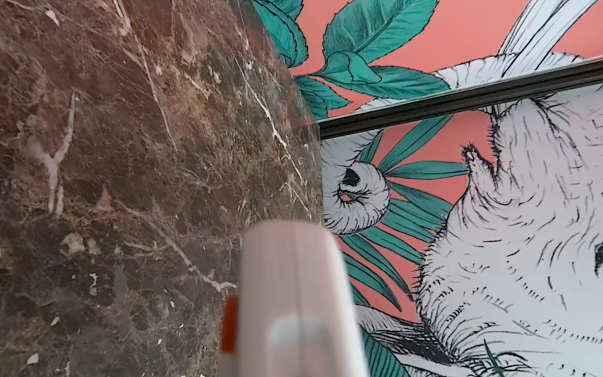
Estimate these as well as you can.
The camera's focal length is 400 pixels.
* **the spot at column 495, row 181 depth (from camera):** 83 cm
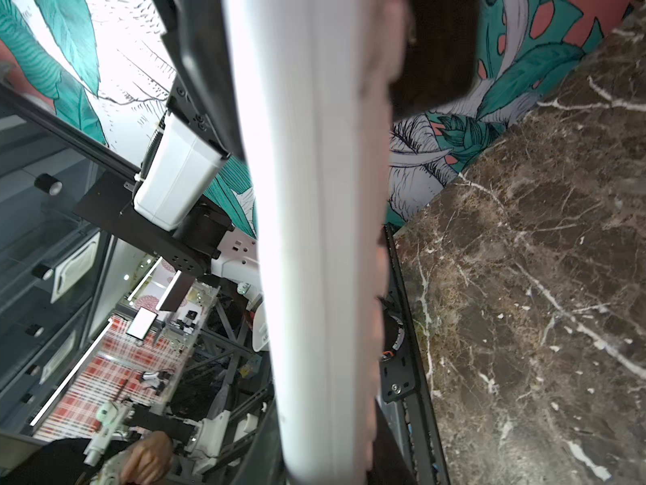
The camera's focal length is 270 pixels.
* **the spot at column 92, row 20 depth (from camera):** 52 cm
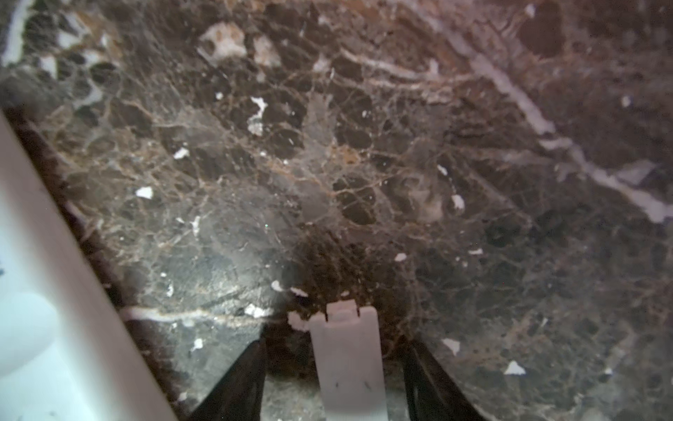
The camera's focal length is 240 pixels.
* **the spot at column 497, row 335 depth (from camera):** 10 cm
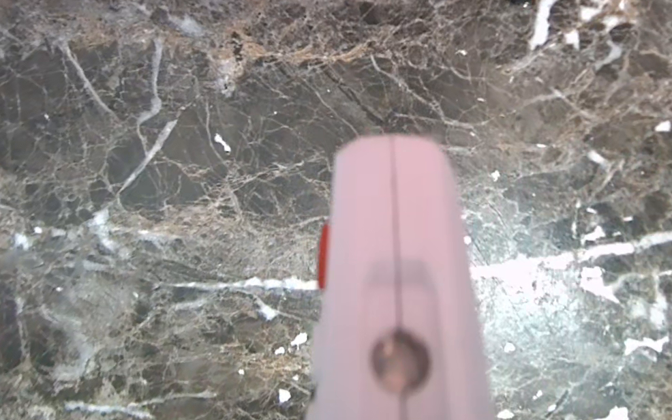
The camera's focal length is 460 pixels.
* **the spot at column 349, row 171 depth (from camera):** 8 cm
